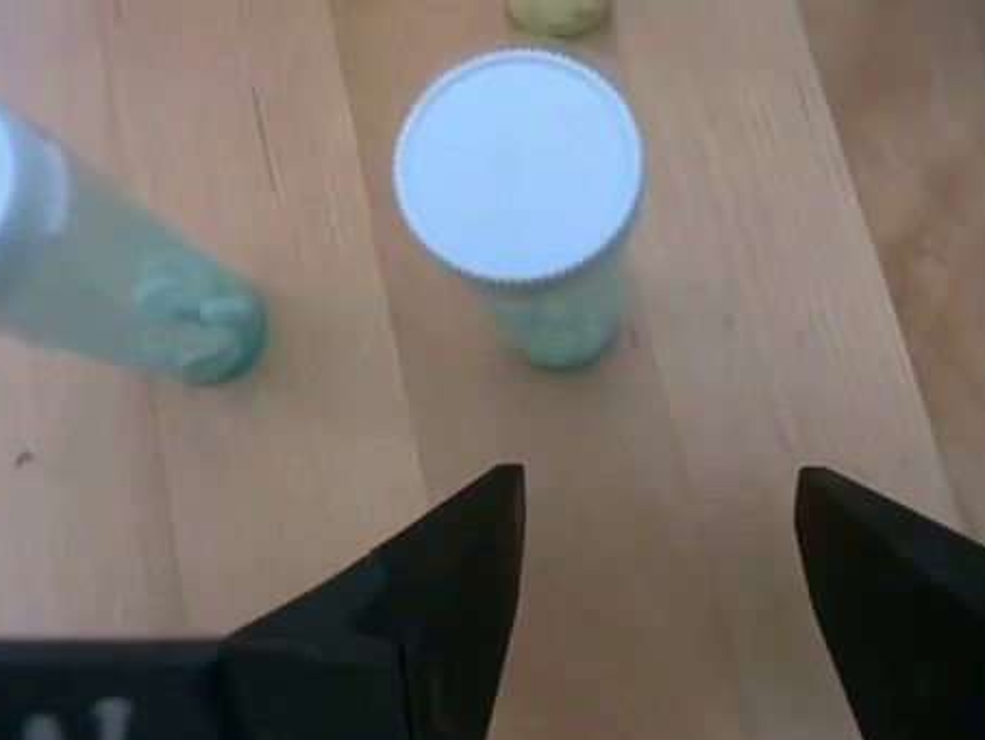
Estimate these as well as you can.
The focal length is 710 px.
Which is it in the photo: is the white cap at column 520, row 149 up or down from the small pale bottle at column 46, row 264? up
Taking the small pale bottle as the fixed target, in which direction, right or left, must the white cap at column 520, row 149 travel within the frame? left
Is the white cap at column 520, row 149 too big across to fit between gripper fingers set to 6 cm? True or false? false
